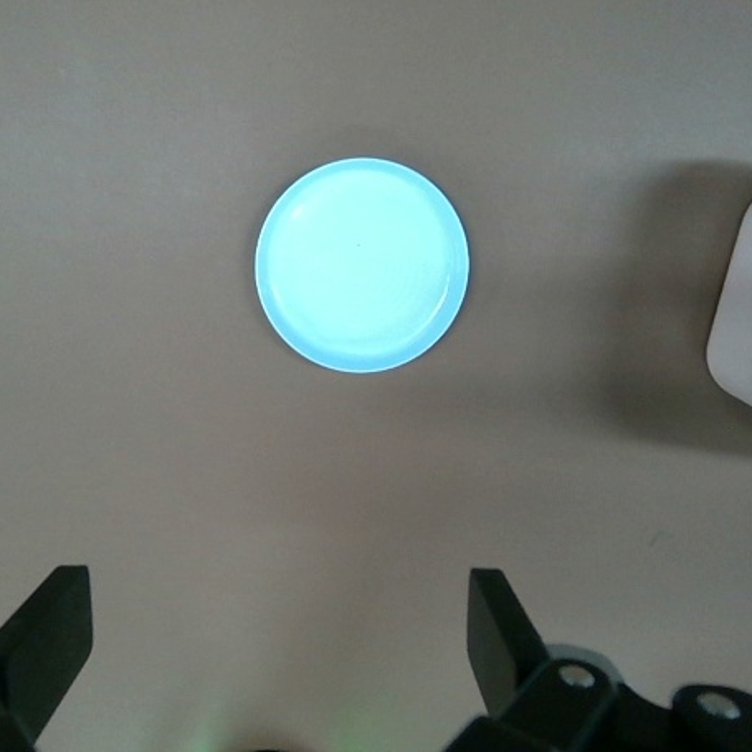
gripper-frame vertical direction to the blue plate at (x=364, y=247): up
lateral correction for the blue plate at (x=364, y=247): right
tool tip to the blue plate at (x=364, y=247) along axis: 16.4 in
